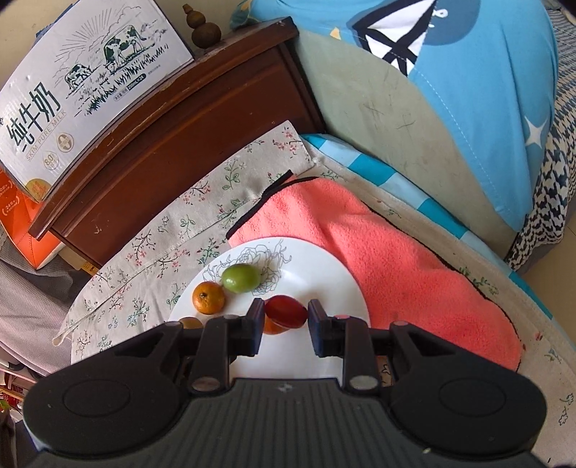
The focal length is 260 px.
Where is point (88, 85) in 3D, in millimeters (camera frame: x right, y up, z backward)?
(-272, 218, -250)

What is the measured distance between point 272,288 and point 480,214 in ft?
0.625

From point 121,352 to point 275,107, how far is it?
1.174ft

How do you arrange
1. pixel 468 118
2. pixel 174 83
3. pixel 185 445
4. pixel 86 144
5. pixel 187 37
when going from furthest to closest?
pixel 187 37
pixel 86 144
pixel 174 83
pixel 468 118
pixel 185 445

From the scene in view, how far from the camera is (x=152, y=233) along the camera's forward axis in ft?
1.138

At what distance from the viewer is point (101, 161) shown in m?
0.276

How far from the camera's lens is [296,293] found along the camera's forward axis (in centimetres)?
21.8

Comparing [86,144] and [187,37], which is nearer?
[86,144]

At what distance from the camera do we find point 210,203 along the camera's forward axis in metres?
0.342

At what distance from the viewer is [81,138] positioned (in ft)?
0.949

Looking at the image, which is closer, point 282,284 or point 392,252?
point 392,252

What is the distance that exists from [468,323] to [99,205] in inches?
17.34

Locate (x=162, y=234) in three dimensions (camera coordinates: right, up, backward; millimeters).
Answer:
(-171, 11, -349)

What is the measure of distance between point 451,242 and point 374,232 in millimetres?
73

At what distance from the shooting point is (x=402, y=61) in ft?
0.484

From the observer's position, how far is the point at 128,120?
10.30 inches

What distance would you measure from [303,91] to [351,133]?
0.096 m

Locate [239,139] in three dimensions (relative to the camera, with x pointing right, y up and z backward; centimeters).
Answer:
(-6.2, 14.4, -35.4)

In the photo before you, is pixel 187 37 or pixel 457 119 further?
pixel 187 37

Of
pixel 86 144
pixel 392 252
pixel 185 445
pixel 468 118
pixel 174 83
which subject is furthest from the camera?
pixel 86 144

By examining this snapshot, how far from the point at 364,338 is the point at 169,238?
33.2 centimetres

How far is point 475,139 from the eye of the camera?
0.439 ft

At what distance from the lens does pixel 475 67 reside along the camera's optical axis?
98 mm
